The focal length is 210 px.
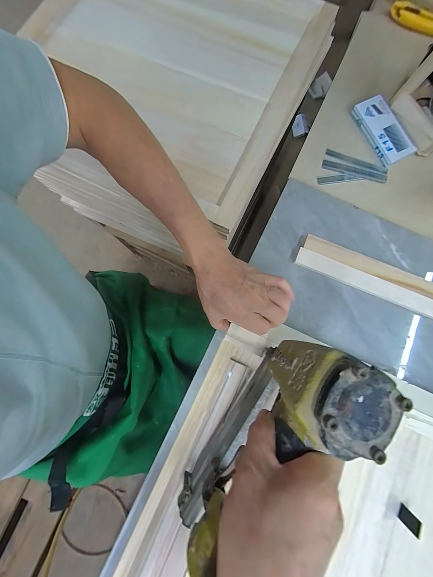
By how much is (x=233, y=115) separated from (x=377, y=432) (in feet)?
1.39

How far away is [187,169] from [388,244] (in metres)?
0.35

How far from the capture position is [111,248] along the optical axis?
1.02m

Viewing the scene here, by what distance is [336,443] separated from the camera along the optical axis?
131mm

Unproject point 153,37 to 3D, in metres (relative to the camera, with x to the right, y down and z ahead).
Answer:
(-0.111, -0.438, 0.362)

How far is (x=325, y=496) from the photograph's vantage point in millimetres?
124

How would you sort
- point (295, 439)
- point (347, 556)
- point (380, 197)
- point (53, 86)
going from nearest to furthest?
point (295, 439)
point (53, 86)
point (347, 556)
point (380, 197)

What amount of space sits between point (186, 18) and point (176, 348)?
608mm

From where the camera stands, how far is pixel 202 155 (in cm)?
32.2

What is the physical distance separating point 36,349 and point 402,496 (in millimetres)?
479

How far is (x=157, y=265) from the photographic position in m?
1.01

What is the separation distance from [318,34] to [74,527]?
1.64m

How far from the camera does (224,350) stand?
12.04 inches

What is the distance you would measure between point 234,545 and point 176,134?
444 mm

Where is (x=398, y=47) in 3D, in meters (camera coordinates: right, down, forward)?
(0.350, -0.463, 0.399)

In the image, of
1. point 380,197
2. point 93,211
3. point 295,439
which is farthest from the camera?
point 93,211

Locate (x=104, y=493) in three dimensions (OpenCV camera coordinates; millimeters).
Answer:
(-457, 836, 848)

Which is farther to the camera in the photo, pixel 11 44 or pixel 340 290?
pixel 340 290

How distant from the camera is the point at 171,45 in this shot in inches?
14.06

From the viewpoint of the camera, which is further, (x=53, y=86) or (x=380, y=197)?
(x=380, y=197)

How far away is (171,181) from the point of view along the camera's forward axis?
0.24 meters

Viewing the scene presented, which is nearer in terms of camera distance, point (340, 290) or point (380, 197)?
point (340, 290)

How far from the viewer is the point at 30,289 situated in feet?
0.63
